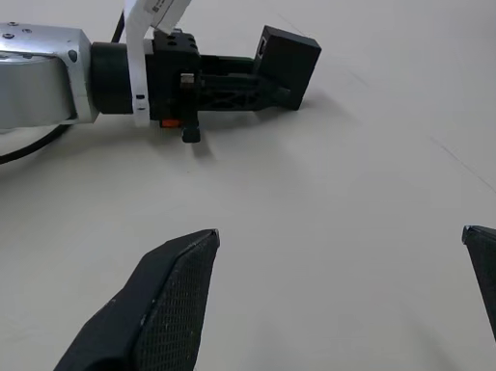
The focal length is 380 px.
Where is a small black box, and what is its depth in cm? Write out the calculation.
Position in the image: (286, 57)
Opposite edges: (256, 59), (310, 77)
Size in the image = sqrt((310 - 256)^2 + (77 - 59)^2) = 57 px
Real size ≈ 4.5 cm
Depth = focal length * real size / size in the image = 380 * 4.5 / 57 = 30.0 cm
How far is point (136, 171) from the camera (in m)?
0.263
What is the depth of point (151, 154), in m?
0.274
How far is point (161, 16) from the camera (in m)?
0.226
